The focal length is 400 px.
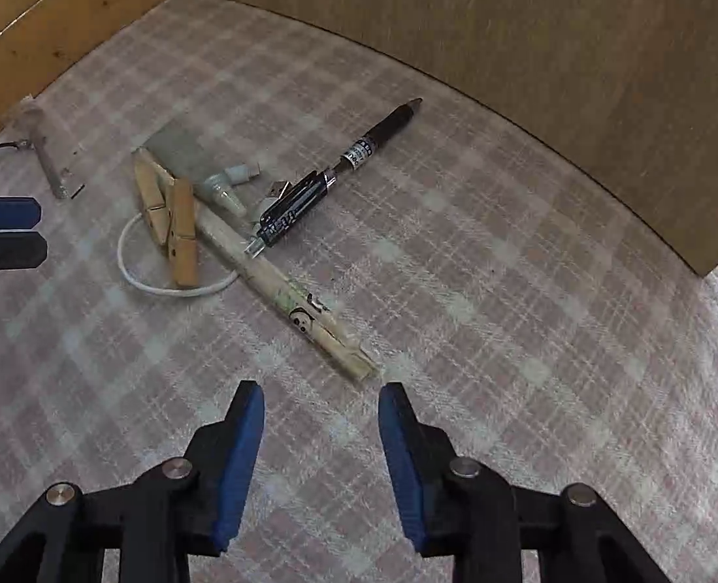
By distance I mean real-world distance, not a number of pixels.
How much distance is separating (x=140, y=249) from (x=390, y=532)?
7.89 inches

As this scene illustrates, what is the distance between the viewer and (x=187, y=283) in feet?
0.62

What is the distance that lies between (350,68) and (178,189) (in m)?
0.15

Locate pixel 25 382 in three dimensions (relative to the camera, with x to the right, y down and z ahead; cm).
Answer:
(-20.3, 5.7, 17.9)

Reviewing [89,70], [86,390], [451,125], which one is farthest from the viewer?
[89,70]

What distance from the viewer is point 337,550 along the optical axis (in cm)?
15.1

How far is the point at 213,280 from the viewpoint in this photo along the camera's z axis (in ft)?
0.65

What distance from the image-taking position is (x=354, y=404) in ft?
0.57

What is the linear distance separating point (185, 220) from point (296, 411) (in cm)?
11.1

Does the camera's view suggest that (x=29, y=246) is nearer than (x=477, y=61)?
Yes

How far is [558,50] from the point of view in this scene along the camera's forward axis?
0.17 m

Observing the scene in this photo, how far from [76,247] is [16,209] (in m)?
0.06

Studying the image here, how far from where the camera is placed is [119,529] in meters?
0.06

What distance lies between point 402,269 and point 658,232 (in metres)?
0.17

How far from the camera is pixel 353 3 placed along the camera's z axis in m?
0.24

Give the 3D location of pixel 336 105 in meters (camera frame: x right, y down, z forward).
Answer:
(-0.013, -0.120, 0.240)

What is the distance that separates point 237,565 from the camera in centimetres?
14.8

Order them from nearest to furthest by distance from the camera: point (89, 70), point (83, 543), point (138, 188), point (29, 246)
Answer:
point (83, 543) → point (29, 246) → point (138, 188) → point (89, 70)

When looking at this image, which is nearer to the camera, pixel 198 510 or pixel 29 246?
pixel 198 510

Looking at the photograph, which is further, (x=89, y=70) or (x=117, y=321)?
(x=89, y=70)

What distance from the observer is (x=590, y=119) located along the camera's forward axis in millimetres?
189

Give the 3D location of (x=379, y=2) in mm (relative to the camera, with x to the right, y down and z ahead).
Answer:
(19, -198, 224)

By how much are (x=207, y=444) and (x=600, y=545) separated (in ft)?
0.29
